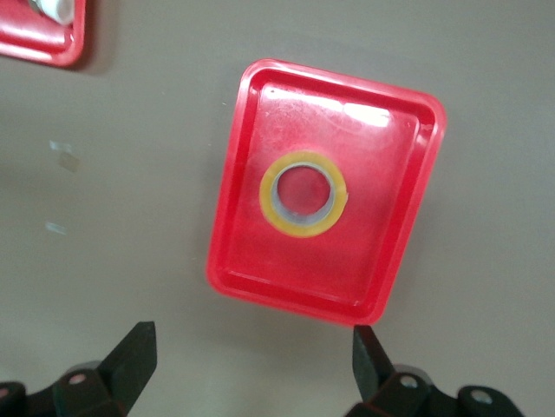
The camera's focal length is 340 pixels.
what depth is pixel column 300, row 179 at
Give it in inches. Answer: The camera is 18.7 in from pixel column 300, row 179.
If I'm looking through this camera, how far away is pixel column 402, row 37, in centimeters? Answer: Roughly 42.2 cm.
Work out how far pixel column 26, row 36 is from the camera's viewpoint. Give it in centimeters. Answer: I'd say 46.1 cm.
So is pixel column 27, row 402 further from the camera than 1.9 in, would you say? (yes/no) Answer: Yes.
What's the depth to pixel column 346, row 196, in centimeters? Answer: Depth: 45.7 cm.
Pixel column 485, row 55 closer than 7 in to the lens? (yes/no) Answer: No.
